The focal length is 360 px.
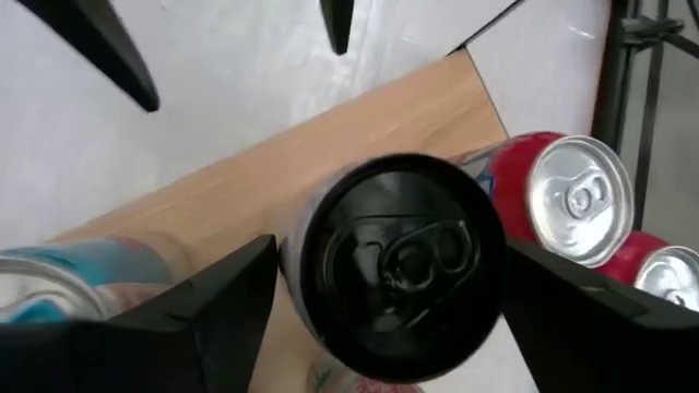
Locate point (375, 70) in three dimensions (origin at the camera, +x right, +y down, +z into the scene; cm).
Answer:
(2.2, -10.7, 30.0)

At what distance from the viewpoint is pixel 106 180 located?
0.789 feet

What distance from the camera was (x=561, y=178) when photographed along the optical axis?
0.14m

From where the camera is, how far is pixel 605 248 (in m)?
0.14

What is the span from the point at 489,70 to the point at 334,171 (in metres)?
0.20

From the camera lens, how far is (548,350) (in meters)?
0.08

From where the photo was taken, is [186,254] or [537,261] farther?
[186,254]

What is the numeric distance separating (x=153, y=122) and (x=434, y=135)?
202 mm

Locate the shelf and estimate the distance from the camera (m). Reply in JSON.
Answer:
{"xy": [262, 164], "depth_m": 0.226}

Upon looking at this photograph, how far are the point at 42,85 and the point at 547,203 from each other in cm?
30.8

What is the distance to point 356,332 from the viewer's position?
0.286 feet

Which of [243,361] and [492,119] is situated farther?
[492,119]

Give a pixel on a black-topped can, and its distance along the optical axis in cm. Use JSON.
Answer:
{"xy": [399, 262], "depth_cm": 8.8}

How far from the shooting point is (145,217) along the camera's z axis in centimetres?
20.8

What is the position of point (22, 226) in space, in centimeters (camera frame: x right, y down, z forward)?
(-21.1, 1.9, 22.7)

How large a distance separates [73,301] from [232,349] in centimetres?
4.6

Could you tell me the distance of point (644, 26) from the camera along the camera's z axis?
14.16 inches

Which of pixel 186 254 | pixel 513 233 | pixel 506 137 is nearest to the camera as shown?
pixel 513 233

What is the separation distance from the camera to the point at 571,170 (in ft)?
0.47
